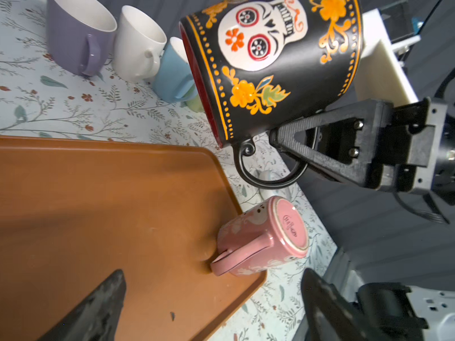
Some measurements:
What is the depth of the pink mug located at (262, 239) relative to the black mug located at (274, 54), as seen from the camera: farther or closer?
Farther.
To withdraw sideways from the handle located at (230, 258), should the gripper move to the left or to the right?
Left.
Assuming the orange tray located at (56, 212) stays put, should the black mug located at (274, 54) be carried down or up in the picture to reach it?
Down.
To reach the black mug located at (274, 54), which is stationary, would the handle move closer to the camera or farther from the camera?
Closer.
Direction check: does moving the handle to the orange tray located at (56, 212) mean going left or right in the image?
Left.
